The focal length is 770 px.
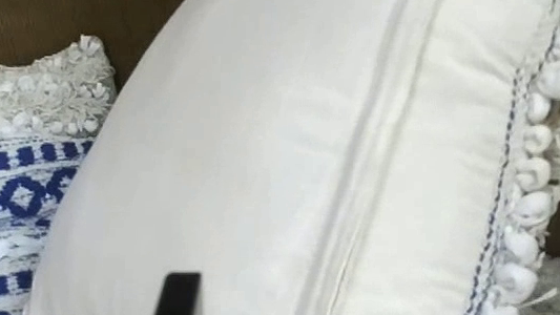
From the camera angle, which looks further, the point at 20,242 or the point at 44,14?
the point at 44,14

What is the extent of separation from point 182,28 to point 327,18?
157 millimetres

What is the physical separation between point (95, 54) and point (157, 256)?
0.40m

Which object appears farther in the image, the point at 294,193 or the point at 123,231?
the point at 123,231

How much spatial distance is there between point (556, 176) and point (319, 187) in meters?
0.12

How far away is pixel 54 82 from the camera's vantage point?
74.6cm

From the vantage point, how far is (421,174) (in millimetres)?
351

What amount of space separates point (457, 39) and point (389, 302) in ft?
0.43

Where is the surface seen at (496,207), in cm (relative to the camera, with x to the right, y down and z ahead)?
(10.0, 2.3, 35.7)

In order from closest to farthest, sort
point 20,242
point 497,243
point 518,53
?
1. point 497,243
2. point 518,53
3. point 20,242

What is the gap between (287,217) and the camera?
14.15 inches

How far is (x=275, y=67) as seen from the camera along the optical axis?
40.7 centimetres

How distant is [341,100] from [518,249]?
0.353 feet

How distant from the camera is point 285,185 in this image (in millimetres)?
368

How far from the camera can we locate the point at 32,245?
2.223 feet

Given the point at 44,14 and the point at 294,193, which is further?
the point at 44,14

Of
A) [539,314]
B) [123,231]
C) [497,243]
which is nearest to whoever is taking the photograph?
[497,243]

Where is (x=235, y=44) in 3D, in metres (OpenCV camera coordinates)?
(-0.026, -0.064, 0.449)

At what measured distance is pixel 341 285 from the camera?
0.33 meters

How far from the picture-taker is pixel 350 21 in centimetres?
39.6

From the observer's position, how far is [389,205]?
34.5cm

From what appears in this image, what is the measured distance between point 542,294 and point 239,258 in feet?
1.13

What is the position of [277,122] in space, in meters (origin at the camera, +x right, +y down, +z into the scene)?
(-0.001, -0.017, 0.387)
